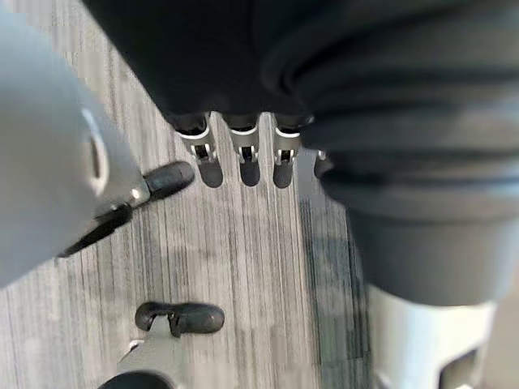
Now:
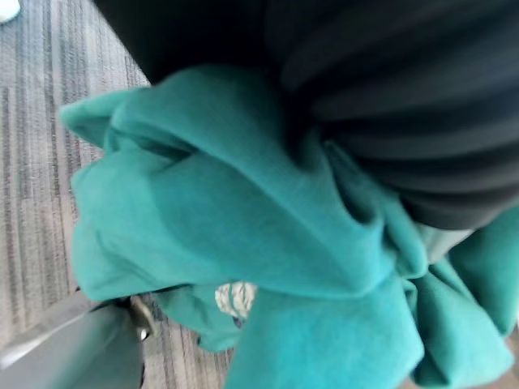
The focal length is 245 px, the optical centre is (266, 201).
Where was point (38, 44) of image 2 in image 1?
out of view
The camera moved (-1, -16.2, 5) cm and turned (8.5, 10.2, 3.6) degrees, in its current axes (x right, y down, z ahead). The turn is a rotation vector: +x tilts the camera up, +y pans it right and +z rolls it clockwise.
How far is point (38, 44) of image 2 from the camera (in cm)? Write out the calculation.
Match in image 1: out of view, so can't triangulate
Depth ~ 53.8 cm
